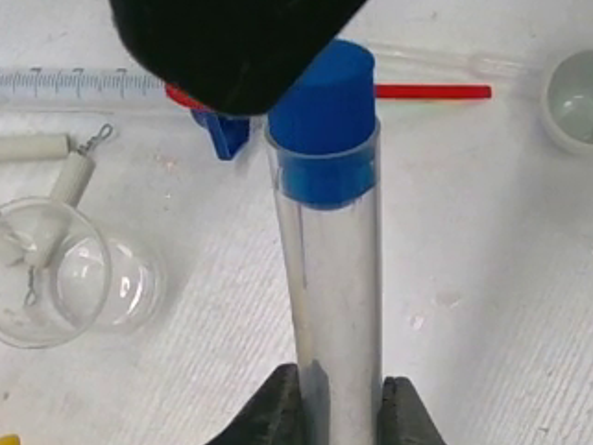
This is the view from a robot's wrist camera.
i need the depth for the spot at pixel (503, 331)
A rough figure will do.
Answer: 355 mm
So how far away from us is the spot at pixel (143, 183) in this picture? A rough figure will do.
Answer: 383 mm
How do the spot at pixel (185, 294) and the spot at pixel (383, 412) compare, which is closer to the camera?
Answer: the spot at pixel (383, 412)
Which of these is closer to the viewer: the spot at pixel (394, 429) or the spot at pixel (496, 420)?
Answer: the spot at pixel (394, 429)
Kindly provide the distance between the spot at pixel (143, 183) and the spot at pixel (496, 420). A rough figure will do.
Answer: 196 mm
please estimate depth for the spot at pixel (571, 309)
A rough figure will do.
Answer: 353 mm
